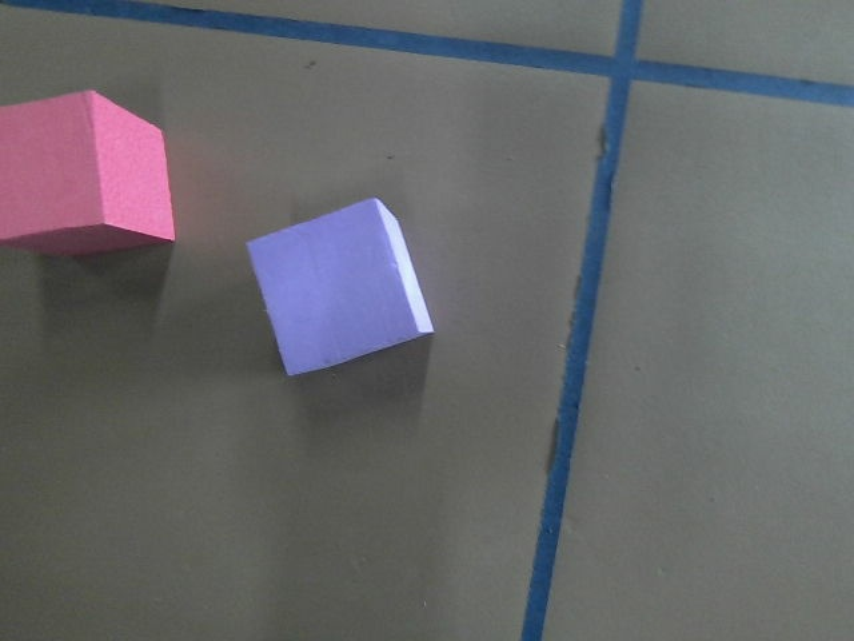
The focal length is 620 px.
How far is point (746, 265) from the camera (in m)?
0.303
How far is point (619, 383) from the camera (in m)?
0.308
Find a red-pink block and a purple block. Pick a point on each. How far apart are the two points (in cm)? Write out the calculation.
Red-pink block: at (80, 171), depth: about 27.1 cm
Purple block: at (342, 285), depth: about 25.9 cm
Gap across the image: about 12.7 cm
Depth gap = 27.1 - 25.9 = 1.2 cm
Total distance = sqrt(gap across the image^2 + depth gap^2) = sqrt(12.7^2 + 1.2^2) = 12.8 cm
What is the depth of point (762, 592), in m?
0.301
